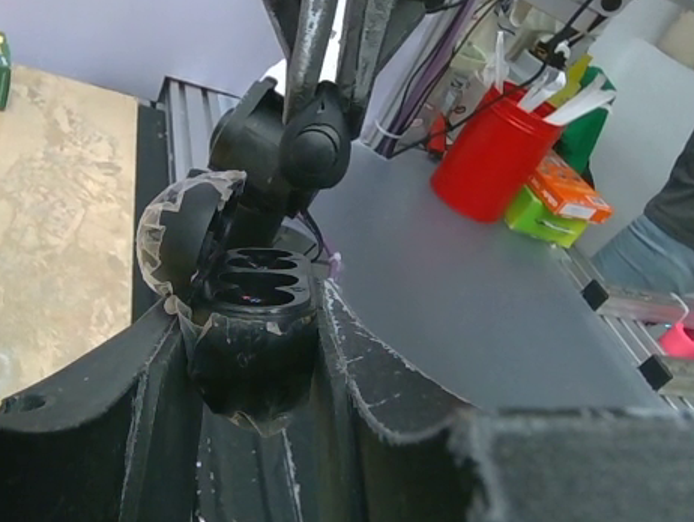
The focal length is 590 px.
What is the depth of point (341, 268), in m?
0.56
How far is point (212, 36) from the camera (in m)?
0.70
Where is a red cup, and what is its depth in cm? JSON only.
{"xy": [502, 145], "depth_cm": 70.8}
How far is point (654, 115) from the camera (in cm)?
237.3
